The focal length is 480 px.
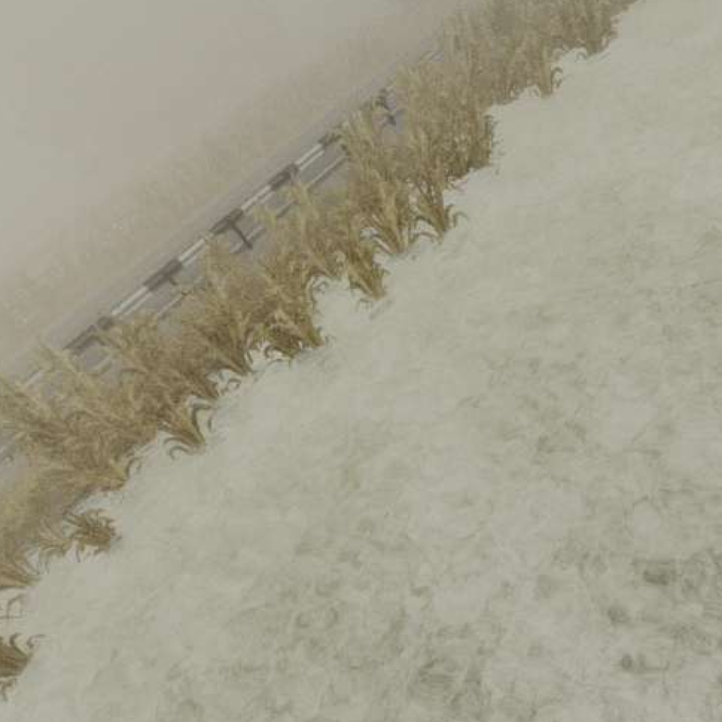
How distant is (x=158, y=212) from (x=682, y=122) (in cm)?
1849

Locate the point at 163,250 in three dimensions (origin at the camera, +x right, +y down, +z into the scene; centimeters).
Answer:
(-647, -367, 1622)

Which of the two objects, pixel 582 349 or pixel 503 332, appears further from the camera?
pixel 503 332

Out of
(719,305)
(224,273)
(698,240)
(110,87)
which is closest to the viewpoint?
(719,305)

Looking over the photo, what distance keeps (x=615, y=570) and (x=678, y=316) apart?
2.97 m

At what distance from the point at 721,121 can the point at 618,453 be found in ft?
21.3

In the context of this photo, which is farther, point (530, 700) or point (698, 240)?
point (698, 240)

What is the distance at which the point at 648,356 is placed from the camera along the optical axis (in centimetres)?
490

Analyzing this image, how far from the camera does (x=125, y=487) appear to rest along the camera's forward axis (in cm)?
768

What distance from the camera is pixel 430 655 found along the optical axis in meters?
4.04

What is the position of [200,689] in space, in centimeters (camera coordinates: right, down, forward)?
(-159, 330, 502)

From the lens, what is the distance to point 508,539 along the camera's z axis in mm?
4360

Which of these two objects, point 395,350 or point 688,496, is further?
point 395,350

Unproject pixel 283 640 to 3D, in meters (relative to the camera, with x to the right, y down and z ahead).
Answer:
(-0.75, 2.78, 4.89)

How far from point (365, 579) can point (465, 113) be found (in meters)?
8.63

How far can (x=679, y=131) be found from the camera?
24.9 ft

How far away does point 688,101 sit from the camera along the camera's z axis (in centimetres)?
811

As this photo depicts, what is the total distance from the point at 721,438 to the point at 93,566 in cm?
822

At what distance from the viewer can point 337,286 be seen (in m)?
9.16

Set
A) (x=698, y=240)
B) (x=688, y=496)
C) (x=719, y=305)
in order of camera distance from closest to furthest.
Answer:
(x=688, y=496)
(x=719, y=305)
(x=698, y=240)

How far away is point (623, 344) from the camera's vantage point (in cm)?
519

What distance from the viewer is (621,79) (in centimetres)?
1024
